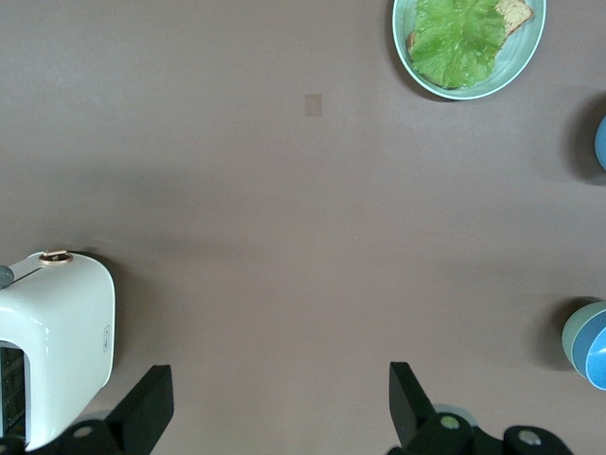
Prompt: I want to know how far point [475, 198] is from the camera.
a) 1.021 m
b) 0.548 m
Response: b) 0.548 m

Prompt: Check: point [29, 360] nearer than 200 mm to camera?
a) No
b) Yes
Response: a) No

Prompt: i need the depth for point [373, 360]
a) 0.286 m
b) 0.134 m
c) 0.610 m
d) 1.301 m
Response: c) 0.610 m

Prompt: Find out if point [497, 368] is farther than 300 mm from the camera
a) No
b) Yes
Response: b) Yes

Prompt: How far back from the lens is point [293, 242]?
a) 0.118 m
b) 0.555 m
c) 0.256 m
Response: b) 0.555 m

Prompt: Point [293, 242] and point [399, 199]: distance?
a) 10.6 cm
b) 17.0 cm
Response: b) 17.0 cm

